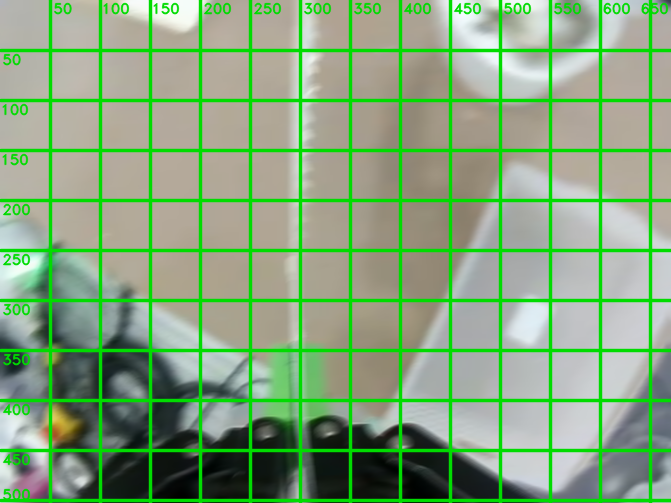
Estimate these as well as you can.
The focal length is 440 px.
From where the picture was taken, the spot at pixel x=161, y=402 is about 28 inches away.
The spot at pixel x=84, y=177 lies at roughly 21 inches from the camera.
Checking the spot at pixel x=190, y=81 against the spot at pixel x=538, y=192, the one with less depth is the spot at pixel x=538, y=192.
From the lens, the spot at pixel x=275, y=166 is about 19 inches away.
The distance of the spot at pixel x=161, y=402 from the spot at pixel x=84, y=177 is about 16 inches.
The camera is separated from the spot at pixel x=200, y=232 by 20 inches.
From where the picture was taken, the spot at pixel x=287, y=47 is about 18 inches away.
